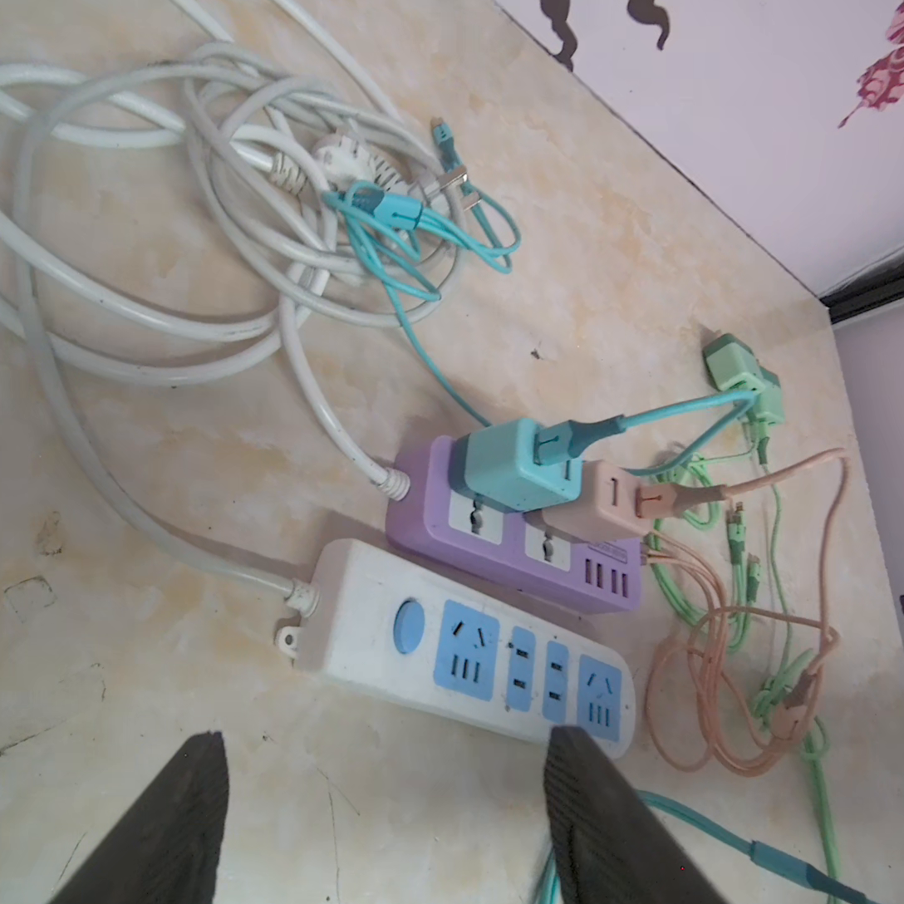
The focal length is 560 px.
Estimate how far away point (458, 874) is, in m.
0.25
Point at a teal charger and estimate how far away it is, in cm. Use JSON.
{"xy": [513, 469], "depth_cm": 22.9}
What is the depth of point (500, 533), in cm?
27.2
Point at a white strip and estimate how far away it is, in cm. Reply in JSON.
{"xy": [475, 655], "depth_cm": 24.8}
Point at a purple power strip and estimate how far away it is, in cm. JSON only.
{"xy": [517, 535], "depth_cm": 27.8}
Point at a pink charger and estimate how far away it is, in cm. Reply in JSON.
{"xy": [600, 502], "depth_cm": 24.8}
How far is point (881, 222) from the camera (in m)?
0.70
